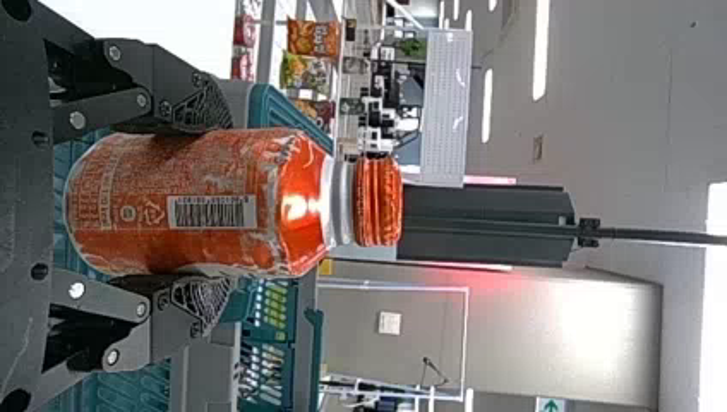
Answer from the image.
Q1. Pick the farther one: pixel (x=635, y=30) or the basket at pixel (x=282, y=342).
A1. pixel (x=635, y=30)

Q2. Please tell me whether pixel (x=367, y=297) or pixel (x=131, y=23) is farther from the camera.
A2. pixel (x=367, y=297)

Q3. In the actual world, the basket at pixel (x=282, y=342) is how far from pixel (x=367, y=297)?
A3. 1.74 metres

Q4. Any idea how far pixel (x=635, y=340) is from pixel (x=131, y=23)?
A4. 2.66 metres

Q5. Quick one: depth of pixel (x=676, y=182)?
A5. 2.02 metres

